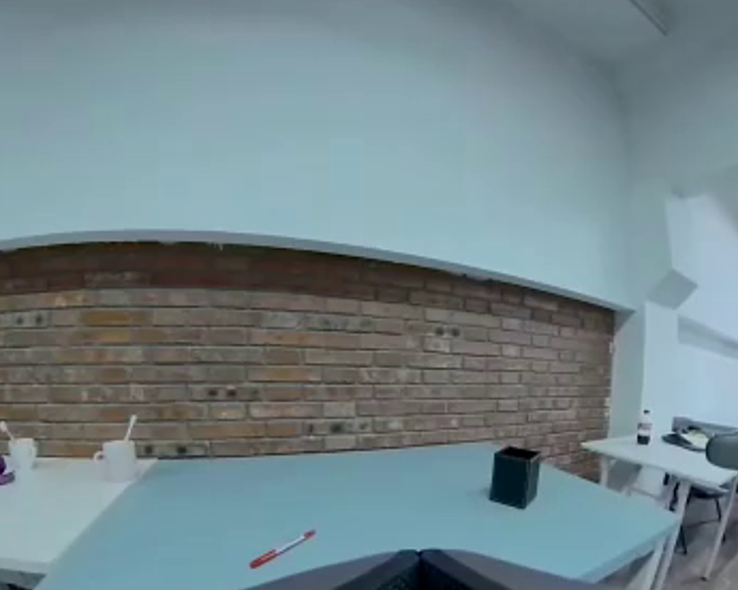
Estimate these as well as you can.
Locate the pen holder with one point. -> (516,477)
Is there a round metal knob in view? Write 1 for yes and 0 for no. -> 0
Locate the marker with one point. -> (281,550)
